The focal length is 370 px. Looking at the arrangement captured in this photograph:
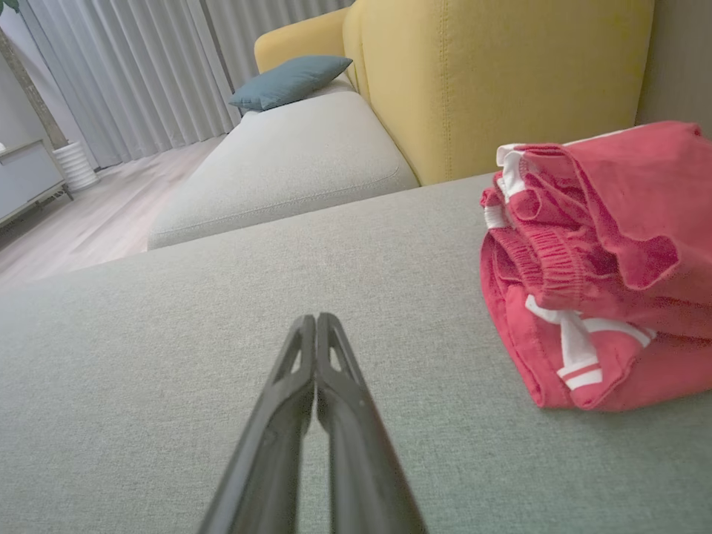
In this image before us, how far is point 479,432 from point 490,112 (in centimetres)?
49.9

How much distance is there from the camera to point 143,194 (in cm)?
233.1

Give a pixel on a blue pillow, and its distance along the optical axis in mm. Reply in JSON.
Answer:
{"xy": [290, 80], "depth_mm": 1640}

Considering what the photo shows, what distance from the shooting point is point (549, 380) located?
20.9 cm

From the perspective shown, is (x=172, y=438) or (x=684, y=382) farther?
(x=172, y=438)

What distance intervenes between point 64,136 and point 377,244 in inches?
149.13

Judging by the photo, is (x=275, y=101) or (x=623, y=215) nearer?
(x=623, y=215)

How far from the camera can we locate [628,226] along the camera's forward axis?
0.185 m

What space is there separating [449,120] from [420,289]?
0.386m

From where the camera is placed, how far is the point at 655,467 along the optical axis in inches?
6.86

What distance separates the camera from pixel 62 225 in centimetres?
217.6

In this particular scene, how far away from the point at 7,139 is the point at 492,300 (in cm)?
375.9

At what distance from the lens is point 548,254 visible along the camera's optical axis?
0.661 feet

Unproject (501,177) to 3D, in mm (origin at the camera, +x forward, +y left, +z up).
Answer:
(254, -94, 57)

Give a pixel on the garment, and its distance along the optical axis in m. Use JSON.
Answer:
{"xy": [630, 268], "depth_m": 0.179}

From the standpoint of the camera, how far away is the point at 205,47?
326.3 centimetres

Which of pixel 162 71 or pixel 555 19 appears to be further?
pixel 162 71

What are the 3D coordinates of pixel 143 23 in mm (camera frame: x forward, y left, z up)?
(3123, 1866, 2158)

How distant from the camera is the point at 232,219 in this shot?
68.3 centimetres
